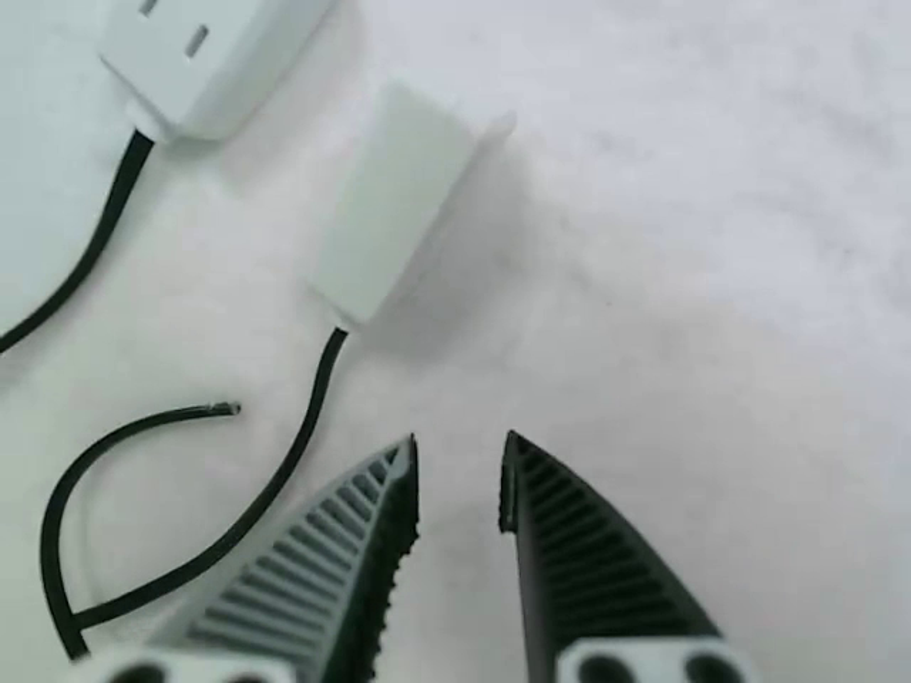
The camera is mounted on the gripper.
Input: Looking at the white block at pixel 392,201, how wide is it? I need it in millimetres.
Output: 20 millimeters
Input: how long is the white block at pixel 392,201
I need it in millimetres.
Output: 47 millimeters
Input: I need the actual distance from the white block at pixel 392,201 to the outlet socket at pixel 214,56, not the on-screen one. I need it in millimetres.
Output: 49 millimeters
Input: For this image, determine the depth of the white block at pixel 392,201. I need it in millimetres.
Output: 134 millimeters
